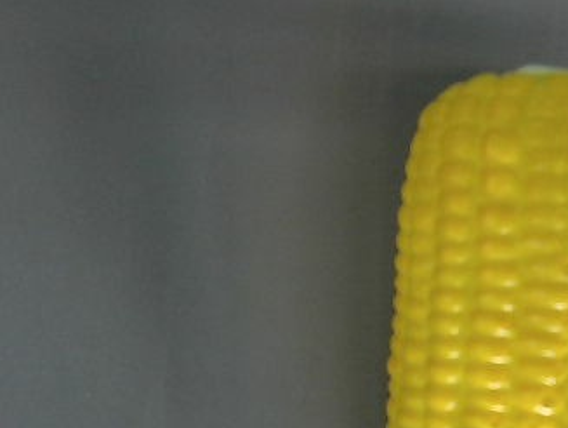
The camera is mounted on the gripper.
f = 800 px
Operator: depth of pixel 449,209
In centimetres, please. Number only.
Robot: 13.0
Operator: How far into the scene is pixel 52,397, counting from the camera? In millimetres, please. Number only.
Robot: 169
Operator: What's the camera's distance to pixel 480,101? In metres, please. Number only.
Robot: 0.133
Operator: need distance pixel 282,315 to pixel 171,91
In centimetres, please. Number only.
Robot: 5.2
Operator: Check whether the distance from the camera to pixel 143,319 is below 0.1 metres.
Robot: No
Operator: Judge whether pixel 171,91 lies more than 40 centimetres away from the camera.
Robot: No
